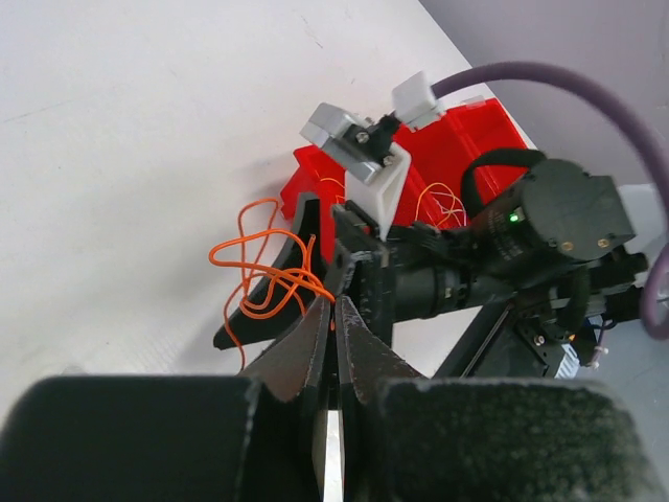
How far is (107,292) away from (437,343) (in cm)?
34.7

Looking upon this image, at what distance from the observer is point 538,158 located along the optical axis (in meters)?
0.22

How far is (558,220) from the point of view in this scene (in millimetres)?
197

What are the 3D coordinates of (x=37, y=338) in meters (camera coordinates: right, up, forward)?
(-0.225, -0.061, 0.305)

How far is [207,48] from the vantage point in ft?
1.56

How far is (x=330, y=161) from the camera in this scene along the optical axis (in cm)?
41.2

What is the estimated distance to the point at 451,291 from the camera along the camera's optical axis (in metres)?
0.25

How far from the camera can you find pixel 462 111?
0.53 meters

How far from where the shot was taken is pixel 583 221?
0.20 m

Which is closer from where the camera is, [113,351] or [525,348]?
[113,351]

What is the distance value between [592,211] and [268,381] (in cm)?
19.4

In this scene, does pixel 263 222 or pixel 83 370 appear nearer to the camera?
pixel 83 370

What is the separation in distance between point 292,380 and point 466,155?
48.9 centimetres

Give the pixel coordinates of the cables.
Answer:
(268, 279)

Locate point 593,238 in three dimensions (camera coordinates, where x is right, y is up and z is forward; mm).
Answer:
(124, 9, 197)

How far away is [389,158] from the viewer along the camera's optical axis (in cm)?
21.6

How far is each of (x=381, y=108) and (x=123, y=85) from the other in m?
0.33

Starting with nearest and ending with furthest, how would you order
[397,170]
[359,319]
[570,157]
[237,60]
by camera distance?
[359,319], [397,170], [237,60], [570,157]
